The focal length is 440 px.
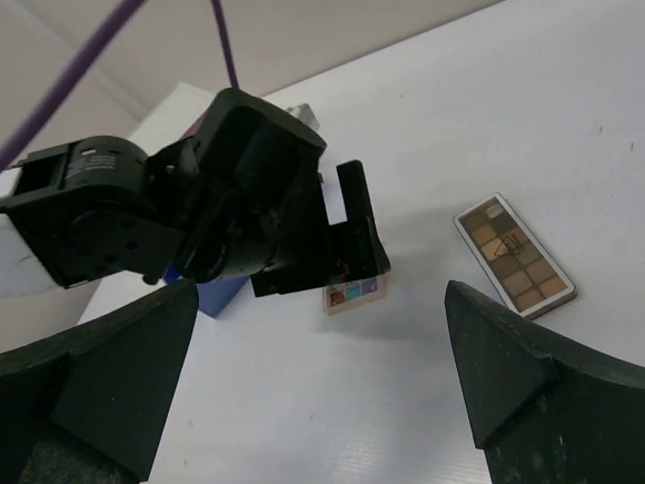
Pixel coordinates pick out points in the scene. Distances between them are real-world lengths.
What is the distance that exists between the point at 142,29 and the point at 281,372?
2.335 ft

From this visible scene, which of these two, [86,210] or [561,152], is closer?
[86,210]

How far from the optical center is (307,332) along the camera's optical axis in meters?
0.47

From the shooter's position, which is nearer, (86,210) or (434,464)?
(86,210)

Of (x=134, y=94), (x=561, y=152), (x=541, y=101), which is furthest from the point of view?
(x=134, y=94)

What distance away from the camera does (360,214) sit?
0.36 metres

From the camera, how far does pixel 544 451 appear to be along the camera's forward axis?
0.258ft

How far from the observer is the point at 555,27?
20.45 inches

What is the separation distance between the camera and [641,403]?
0.175ft

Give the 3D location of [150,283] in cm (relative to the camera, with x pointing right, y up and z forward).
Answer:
(-10.1, -2.4, 26.0)

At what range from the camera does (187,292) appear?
14.5 centimetres

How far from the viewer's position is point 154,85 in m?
0.94

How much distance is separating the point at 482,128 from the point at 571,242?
18.7 centimetres

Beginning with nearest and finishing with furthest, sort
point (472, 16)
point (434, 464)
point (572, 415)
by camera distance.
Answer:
point (572, 415), point (434, 464), point (472, 16)

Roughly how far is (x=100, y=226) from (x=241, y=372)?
30.5cm

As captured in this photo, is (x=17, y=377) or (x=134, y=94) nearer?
(x=17, y=377)

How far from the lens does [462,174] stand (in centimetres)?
47.0

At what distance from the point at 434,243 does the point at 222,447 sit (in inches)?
11.76

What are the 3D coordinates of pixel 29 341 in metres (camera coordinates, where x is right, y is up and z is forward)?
(-0.512, -0.173, 0.772)

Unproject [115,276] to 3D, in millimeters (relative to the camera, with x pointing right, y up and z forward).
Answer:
(-377, -63, 802)

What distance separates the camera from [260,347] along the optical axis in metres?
0.49

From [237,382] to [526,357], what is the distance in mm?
441

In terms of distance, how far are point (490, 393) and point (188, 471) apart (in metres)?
0.44
